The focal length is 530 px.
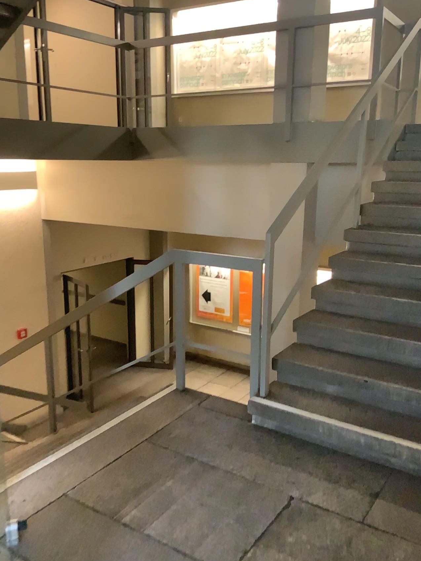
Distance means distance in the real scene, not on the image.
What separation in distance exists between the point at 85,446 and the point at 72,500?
45cm

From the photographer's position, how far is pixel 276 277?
3.12 metres

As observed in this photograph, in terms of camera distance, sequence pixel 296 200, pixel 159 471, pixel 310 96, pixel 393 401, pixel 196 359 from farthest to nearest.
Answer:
pixel 310 96, pixel 196 359, pixel 296 200, pixel 393 401, pixel 159 471

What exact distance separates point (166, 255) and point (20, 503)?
165 cm

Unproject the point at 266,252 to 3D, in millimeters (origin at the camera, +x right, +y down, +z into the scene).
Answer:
(315, -157, 3007)

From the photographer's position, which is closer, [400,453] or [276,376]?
[400,453]

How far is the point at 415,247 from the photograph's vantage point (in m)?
3.63

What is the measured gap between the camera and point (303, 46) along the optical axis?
483cm

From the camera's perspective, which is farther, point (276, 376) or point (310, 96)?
point (310, 96)

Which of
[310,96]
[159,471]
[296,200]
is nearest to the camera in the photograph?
[159,471]

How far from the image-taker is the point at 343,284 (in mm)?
3623

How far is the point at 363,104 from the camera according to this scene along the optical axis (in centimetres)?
400

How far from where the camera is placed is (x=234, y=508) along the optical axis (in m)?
2.29

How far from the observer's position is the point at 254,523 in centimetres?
220

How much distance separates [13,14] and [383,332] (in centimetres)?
326

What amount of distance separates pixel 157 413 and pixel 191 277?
2.80 feet

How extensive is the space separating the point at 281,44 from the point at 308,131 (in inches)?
33.3

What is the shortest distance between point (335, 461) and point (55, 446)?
4.67 ft

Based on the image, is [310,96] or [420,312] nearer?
[420,312]

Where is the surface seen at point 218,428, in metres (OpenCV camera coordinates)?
(0.05, 0.83, 2.95)

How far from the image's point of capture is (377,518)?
2.23m

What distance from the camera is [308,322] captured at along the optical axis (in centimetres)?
344

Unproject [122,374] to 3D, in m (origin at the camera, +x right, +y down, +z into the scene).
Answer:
(-0.60, 0.63, 3.58)
